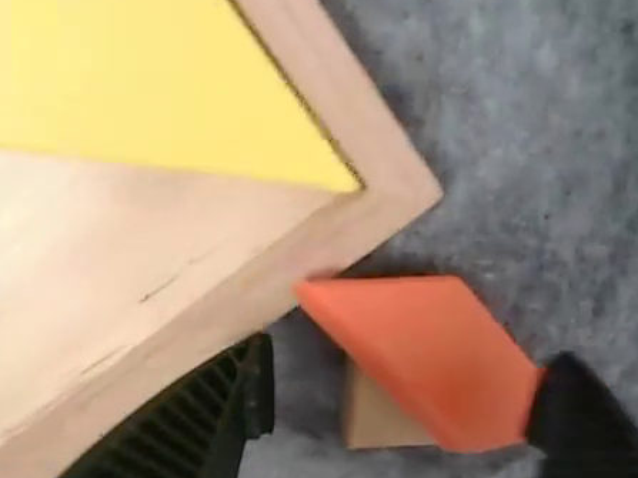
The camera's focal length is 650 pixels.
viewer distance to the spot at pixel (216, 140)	0.114 metres
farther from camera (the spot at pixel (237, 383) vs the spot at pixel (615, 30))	the spot at pixel (615, 30)
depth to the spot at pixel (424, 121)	0.133 metres
